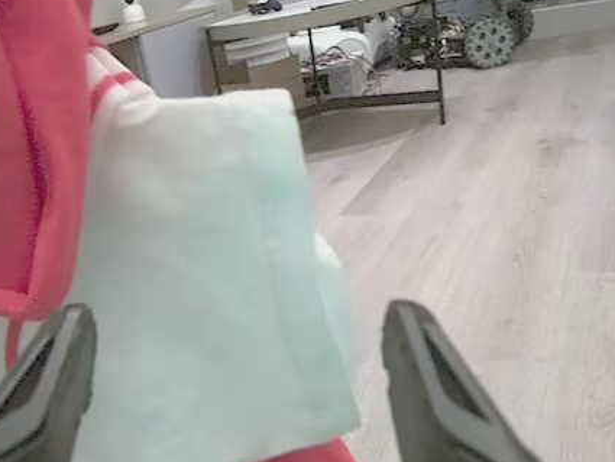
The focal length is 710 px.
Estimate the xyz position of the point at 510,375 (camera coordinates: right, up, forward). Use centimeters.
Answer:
(28.9, -20.8, 108.8)

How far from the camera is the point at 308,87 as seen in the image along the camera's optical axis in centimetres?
274.0

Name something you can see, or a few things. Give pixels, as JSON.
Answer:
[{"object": "low table", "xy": [324, 0]}]

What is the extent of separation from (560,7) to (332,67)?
1.292 m

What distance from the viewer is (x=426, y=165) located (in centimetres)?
205.3

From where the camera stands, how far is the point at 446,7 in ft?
10.486

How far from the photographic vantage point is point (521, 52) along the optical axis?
3.285 metres

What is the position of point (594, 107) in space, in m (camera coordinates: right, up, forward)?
(0.862, 0.373, 2.287)

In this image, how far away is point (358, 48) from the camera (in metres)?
3.179

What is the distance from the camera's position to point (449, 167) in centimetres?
202.0

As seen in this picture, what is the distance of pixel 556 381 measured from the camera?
1.067 meters

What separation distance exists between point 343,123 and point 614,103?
34.86 inches

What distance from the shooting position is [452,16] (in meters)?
3.186
